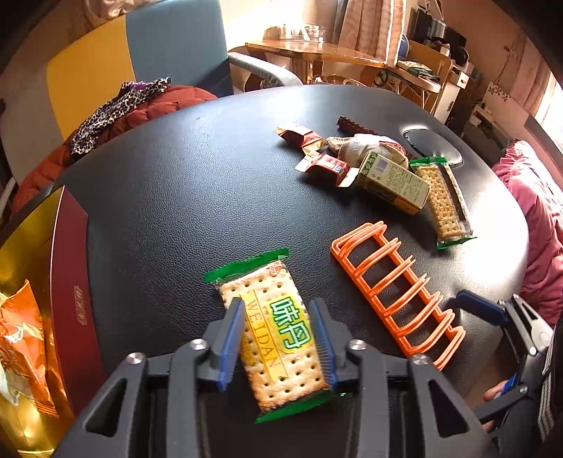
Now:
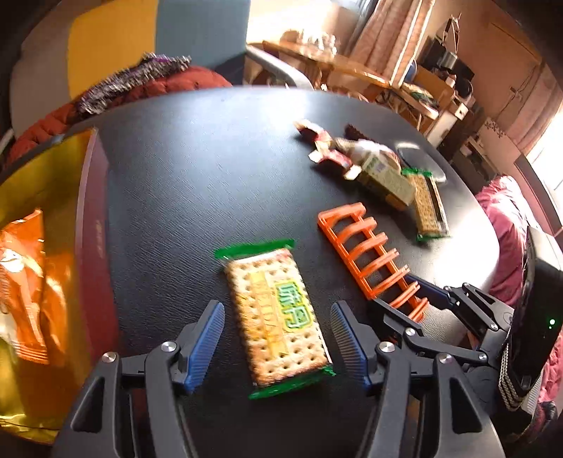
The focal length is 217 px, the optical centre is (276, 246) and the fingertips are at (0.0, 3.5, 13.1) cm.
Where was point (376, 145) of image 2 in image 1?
[375, 137]
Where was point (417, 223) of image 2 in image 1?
[435, 227]
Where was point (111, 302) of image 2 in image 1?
[98, 356]
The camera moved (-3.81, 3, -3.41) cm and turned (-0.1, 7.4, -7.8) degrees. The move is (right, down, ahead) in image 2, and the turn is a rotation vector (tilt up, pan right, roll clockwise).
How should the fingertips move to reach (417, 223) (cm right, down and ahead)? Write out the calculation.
In image 1: (435, 227)
Lens distortion: too large to triangulate
Estimated depth ≈ 23.3 cm
Right of the camera ≈ 17.9 cm
Down from the camera ≈ -2.9 cm
From the fingertips = (right, down, depth) - fingertips = (17.9, -2.9, 23.3) - (0.0, 3.5, 13.1) = (17.9, -6.4, 10.2) cm
Between the fingers? no
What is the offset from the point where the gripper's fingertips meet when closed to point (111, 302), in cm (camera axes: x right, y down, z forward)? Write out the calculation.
In image 1: (98, 356)
Lens distortion: too large to triangulate
Estimated depth ≈ 12.2 cm
Right of the camera ≈ -12.2 cm
Down from the camera ≈ 4.1 cm
From the fingertips = (right, down, depth) - fingertips = (-12.2, 4.1, 12.2) - (0.0, 3.5, 13.1) = (-12.2, 0.6, -0.9) cm
Between the fingers? no
